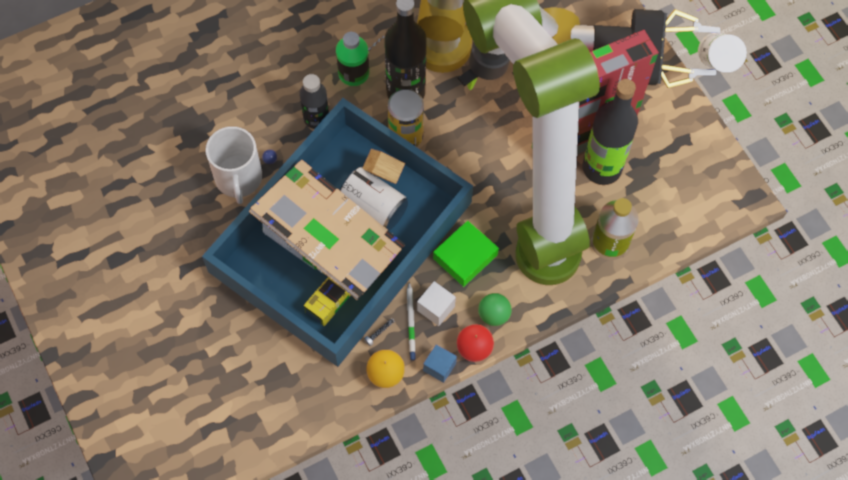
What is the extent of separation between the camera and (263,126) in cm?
250.3

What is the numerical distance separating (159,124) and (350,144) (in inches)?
14.44

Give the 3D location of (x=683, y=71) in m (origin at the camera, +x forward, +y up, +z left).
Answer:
(2.450, 0.314, -0.483)

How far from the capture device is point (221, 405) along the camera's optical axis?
7.501ft

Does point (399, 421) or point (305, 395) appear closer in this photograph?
point (305, 395)

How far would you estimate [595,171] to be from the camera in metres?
2.421

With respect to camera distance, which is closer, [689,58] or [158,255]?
[158,255]

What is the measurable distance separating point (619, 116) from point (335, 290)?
0.582 m

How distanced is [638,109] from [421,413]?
1.041 meters

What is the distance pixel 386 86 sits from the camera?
2.504 meters

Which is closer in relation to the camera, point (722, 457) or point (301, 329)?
point (301, 329)

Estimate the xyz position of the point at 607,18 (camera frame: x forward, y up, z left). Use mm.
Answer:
(2605, 439, -363)

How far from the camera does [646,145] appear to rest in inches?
98.20

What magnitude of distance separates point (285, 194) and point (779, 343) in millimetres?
1467

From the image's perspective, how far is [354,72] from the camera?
98.13 inches

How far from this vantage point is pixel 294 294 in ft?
7.762

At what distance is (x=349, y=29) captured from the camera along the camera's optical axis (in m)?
2.590
